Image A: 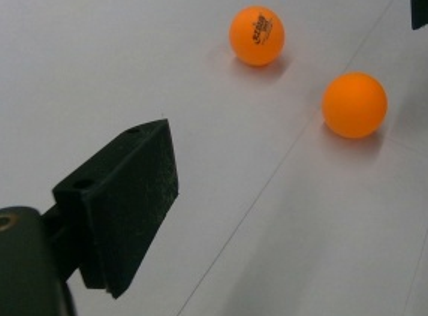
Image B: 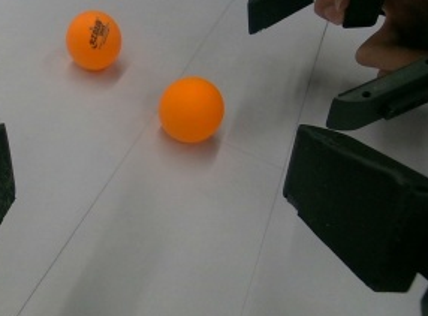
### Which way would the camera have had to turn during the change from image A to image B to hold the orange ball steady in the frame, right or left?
left

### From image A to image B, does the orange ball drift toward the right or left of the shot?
left

